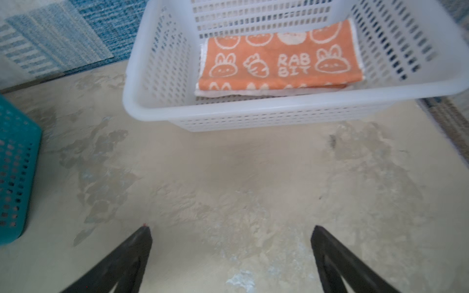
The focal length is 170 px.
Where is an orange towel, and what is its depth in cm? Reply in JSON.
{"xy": [276, 63], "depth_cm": 28.7}
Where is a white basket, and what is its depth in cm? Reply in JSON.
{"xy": [253, 106], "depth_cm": 15.9}
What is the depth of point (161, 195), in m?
0.246
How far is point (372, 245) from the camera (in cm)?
19.3
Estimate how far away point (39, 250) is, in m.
0.237
